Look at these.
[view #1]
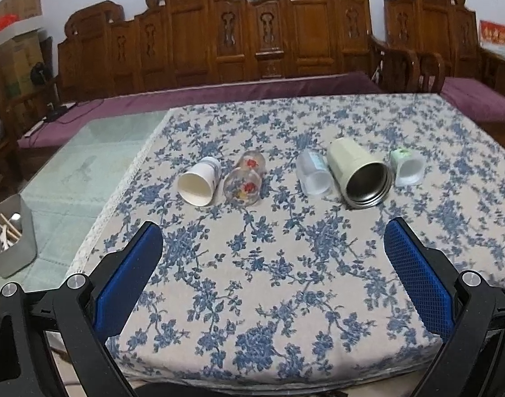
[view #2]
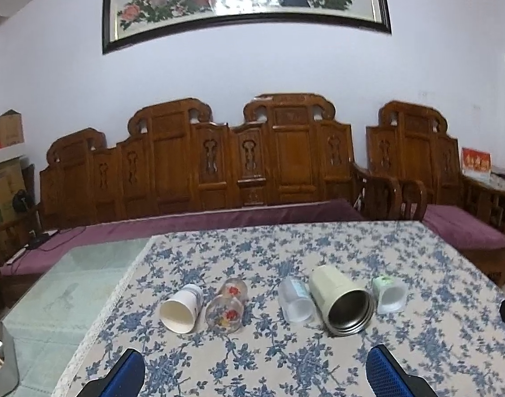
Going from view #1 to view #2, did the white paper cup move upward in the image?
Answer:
No.
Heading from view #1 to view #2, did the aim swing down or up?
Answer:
Up.
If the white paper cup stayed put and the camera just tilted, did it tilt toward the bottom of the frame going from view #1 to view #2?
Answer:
No.
